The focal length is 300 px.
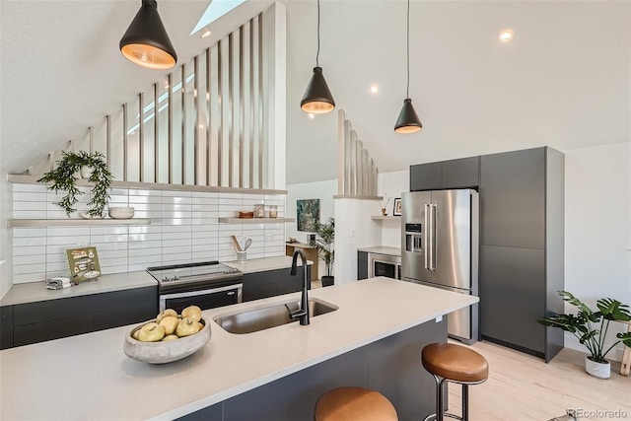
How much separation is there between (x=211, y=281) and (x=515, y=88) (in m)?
3.61

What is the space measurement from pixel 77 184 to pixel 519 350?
4.74 metres

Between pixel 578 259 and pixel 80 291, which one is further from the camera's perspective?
pixel 578 259

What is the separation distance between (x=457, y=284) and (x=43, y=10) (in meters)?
4.13

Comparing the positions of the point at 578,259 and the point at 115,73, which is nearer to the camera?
the point at 115,73

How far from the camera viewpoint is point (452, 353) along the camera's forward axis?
1.83m

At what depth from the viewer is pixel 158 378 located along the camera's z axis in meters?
1.10

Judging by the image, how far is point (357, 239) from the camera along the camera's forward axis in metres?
5.12

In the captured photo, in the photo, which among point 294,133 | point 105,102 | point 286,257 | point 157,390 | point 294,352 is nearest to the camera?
point 157,390

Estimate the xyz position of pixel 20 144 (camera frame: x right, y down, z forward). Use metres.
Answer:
(-2.07, -0.46, 2.14)

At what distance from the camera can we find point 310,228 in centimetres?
697

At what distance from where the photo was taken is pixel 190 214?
3371 mm

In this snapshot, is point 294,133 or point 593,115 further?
point 294,133

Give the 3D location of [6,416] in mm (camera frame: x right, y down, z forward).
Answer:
(-889, 593, 877)

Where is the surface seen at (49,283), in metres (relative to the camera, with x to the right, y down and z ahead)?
(-2.05, 0.56, 2.35)

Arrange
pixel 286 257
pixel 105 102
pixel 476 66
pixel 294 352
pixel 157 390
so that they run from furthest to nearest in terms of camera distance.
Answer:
1. pixel 286 257
2. pixel 476 66
3. pixel 105 102
4. pixel 294 352
5. pixel 157 390

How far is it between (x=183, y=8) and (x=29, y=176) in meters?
1.85

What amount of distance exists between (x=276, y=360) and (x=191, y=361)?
13.2 inches

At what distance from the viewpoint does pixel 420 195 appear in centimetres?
402

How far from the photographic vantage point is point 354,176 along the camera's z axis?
16.8 ft

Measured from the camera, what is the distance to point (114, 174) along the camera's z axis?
3.27m

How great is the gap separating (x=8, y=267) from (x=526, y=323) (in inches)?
189

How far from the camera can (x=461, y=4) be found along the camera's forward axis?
287 centimetres
